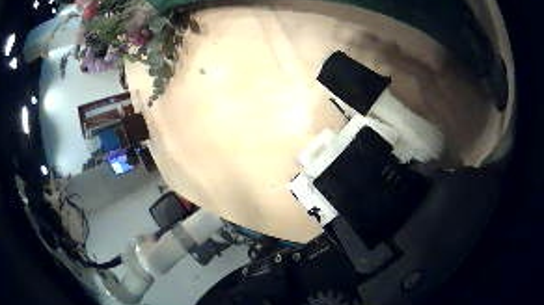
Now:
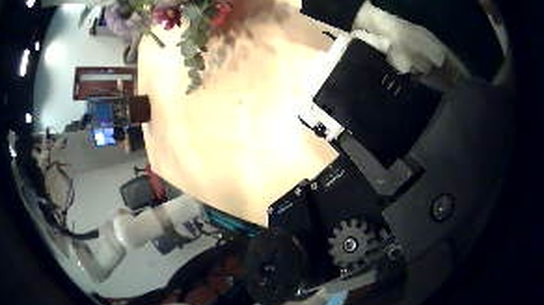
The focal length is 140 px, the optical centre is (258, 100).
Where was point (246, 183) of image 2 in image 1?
[258, 192]
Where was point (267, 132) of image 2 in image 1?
[265, 116]
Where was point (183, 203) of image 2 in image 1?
[201, 219]
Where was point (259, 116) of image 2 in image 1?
[247, 92]
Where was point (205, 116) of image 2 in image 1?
[189, 115]
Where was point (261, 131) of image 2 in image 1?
[256, 115]
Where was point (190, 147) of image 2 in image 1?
[188, 157]
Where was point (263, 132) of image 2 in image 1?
[260, 117]
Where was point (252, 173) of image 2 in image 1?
[261, 180]
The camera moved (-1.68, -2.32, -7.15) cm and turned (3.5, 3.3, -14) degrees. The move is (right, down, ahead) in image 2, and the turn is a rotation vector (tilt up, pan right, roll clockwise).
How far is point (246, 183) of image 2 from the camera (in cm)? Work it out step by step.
In image 1: (258, 192)
Lens distortion: too large to triangulate
Estimated depth ≈ 21.1 cm
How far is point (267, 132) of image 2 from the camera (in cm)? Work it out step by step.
In image 1: (265, 116)
Lens distortion: small
With the camera's turn undone = (265, 116) rotated by (-3.5, -3.3, 14) degrees = (252, 125)
Disparity in x = 252 - 267 = -15 px
Pixels from centre = 252 - 258 = -6 px
Depth = (focal length * move right - pixels from centre * move ahead) / disparity = (140 * (-1.68) - (-6) * (-7.15)) / (-15) = (-235.2 - 42.9) / (-15) = -278.1 / (-15) = 18.5 cm
